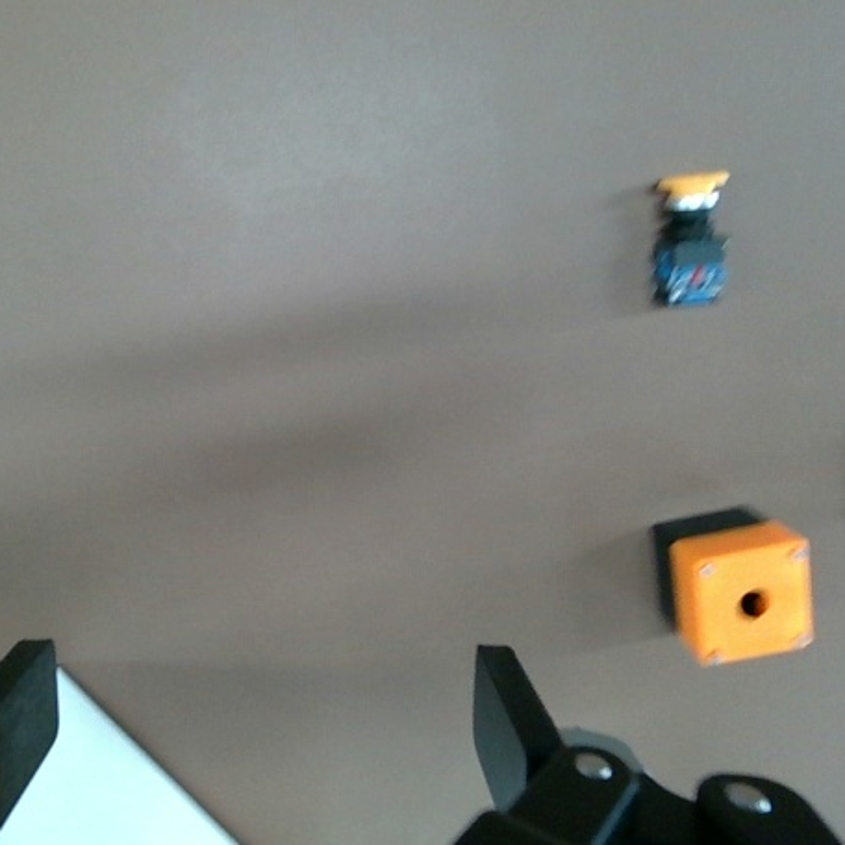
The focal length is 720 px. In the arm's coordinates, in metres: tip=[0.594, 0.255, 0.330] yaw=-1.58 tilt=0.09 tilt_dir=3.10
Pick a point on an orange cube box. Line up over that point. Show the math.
Orange cube box: pixel (732, 567)
Spot straight below the gripper: (300, 391)
Offset right in the picture ≈ 0.281 m
Offset up in the picture ≈ -0.109 m
Picture right, in the arm's axes = (cos(yaw), sin(yaw)) = (cos(-1.58), sin(-1.58)) = (-0.009, -1.000)
Picture up, in the arm's axes = (-sin(yaw), cos(yaw)) = (1.000, -0.009)
Move = offset right × picture right + offset up × picture up = 0.281 × (-0.009, -1.000) + (-0.109) × (1.000, -0.009) = (-0.112, -0.280) m
Goal = tip + move = (0.594, 0.255) + (-0.112, -0.280) = (0.482, -0.025) m
Distance to move = √((-0.112)² + (-0.280)²) = 0.302 m
Lined up before the move (within 0.02 m)? 0.302 ≥ 0.02, so no
